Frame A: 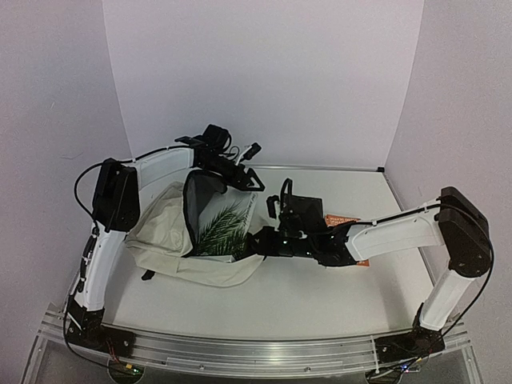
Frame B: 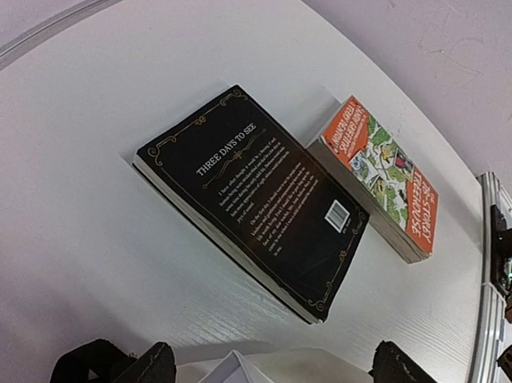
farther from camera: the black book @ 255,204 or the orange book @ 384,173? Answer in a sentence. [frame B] Between the black book @ 255,204 and the orange book @ 384,173, the object deeper in the scene is the orange book.
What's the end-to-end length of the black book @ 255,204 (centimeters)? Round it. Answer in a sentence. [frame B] Based on the photo, the length of the black book @ 255,204 is estimated at 21 cm.
